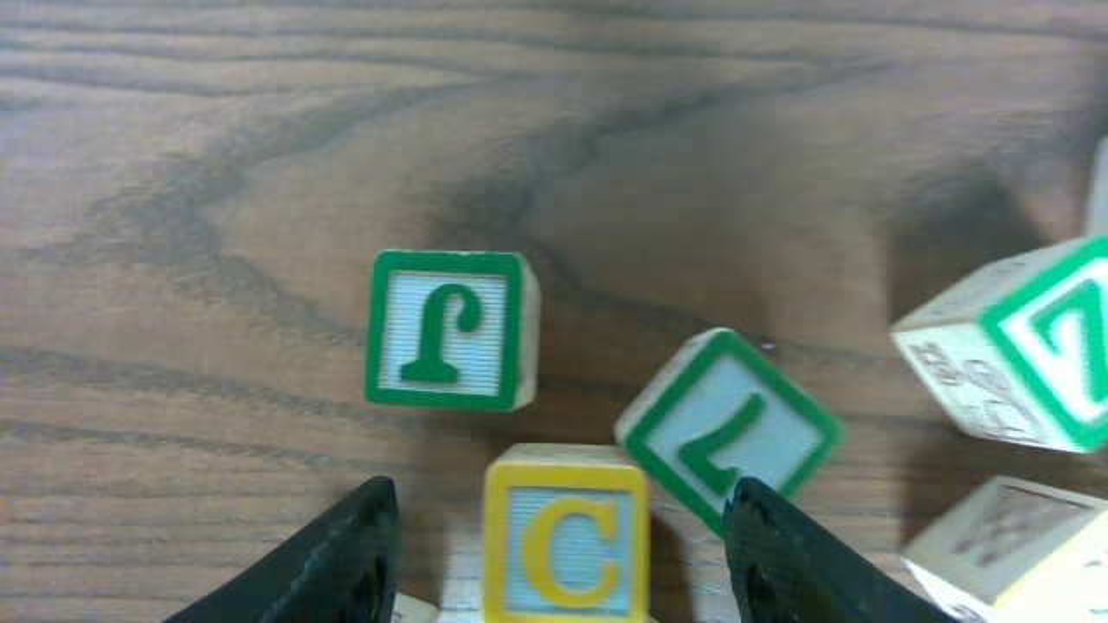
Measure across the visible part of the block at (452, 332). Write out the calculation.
Physical size ~ 2.9 cm
Endpoints: (450, 406), (456, 252)
Size in the image = sqrt((456 - 450)**2 + (406 - 252)**2) = 154 px
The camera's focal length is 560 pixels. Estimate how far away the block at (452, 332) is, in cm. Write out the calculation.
Distance from the camera = focal length * physical size / size in the image = 560 * 2.9 / 154 = 10.5 cm
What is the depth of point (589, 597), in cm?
9.9
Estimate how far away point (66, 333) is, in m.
0.145
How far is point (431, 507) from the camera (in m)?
0.133
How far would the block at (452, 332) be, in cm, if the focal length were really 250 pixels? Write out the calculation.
Distance from the camera = focal length * physical size / size in the image = 250 * 2.9 / 154 = 4.7 cm
